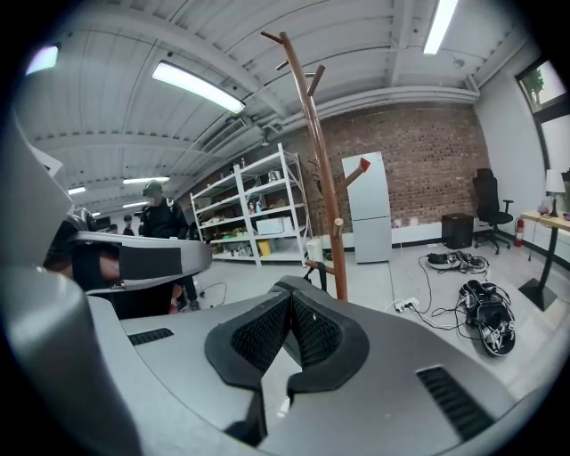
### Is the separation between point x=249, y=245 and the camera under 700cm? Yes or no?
yes

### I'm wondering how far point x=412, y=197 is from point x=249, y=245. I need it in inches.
127.8

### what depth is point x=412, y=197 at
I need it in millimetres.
1697

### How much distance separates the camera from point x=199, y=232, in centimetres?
346.3

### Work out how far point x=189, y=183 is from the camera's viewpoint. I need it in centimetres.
394.2

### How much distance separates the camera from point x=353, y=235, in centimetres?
223.6

